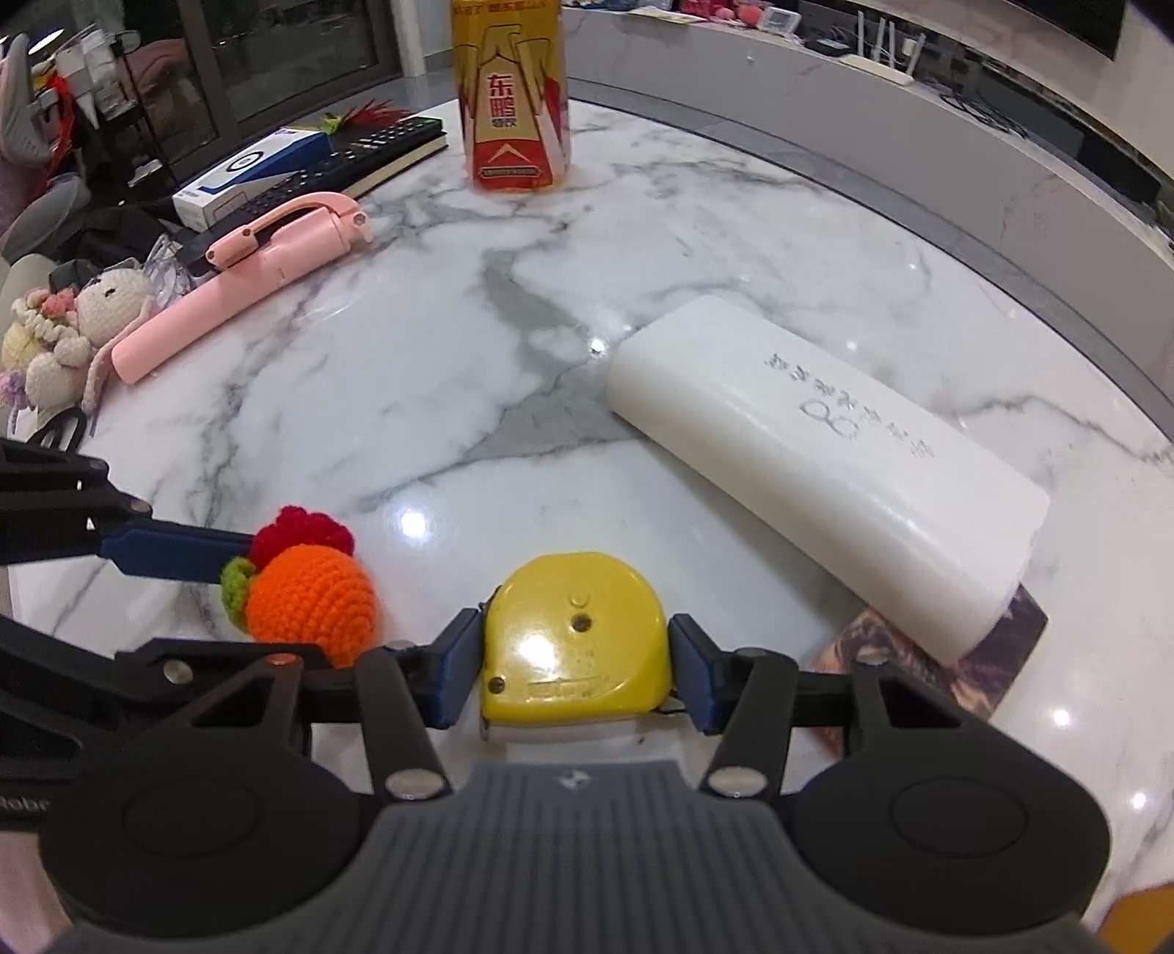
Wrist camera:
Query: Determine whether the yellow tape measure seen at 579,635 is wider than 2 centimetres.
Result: yep
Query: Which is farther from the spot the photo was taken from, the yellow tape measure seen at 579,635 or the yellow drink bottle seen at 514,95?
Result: the yellow drink bottle
